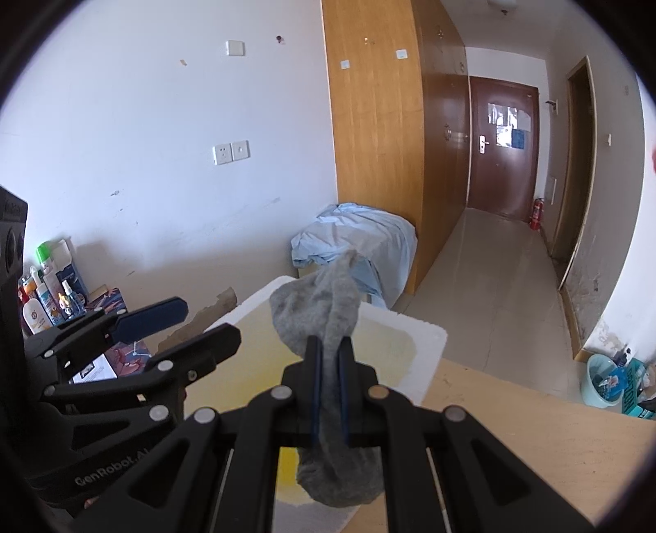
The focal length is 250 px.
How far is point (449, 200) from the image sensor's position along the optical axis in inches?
80.17

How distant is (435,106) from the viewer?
1.182 m

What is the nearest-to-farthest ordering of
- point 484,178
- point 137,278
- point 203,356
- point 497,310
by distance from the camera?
point 203,356 < point 137,278 < point 497,310 < point 484,178

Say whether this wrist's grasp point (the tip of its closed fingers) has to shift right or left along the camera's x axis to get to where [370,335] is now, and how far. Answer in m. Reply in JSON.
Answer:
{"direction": "right", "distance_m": 0.034}

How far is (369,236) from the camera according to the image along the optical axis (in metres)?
1.276

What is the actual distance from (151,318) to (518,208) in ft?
13.149

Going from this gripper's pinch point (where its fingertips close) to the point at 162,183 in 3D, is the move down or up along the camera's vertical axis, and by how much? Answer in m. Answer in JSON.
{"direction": "up", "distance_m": 0.392}

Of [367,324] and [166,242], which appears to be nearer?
[367,324]

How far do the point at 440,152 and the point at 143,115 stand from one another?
1.716m

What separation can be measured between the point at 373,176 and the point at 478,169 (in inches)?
101.03

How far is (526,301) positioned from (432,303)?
80.8cm

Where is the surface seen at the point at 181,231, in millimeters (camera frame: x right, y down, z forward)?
(-589, -191, 866)

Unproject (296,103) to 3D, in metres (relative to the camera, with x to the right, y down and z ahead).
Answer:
(-0.173, -0.939, 1.095)

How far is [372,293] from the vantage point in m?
1.234

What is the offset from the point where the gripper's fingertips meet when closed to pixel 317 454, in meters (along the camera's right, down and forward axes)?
(-0.006, 0.040, -0.039)

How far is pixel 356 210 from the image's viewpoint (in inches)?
59.98

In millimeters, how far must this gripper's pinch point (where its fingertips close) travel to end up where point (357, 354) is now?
97

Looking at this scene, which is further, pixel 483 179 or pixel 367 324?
pixel 483 179

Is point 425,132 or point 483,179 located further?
point 483,179

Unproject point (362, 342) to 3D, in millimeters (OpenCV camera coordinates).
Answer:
(29, 54, 210)

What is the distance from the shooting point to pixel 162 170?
717 millimetres

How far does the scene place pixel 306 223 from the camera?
1461mm

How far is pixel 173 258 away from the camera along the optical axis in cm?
86.8

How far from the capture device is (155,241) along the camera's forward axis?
2.562ft

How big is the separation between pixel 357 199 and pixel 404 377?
154.3cm

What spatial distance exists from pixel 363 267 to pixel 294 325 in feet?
3.469

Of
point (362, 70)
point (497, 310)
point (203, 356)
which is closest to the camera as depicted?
point (203, 356)
